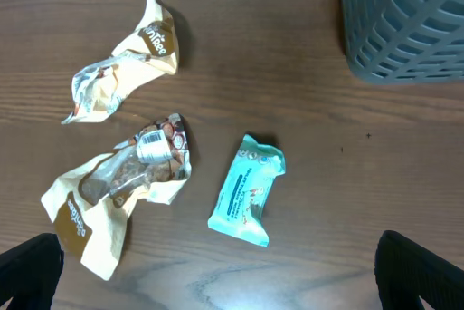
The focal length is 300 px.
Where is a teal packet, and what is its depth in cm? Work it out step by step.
Location: (259, 165)
Edge pixels: (236, 237), (273, 147)
Size in the image = sqrt((273 - 236)^2 + (237 - 147)^2) = 97 px
Physical size ≈ 11.2 cm
Depth = focal length * physical size / size in the image = 300 * 11.2 / 97 = 34.6 cm
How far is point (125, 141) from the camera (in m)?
0.412
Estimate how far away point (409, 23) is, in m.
0.235
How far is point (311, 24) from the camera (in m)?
0.409
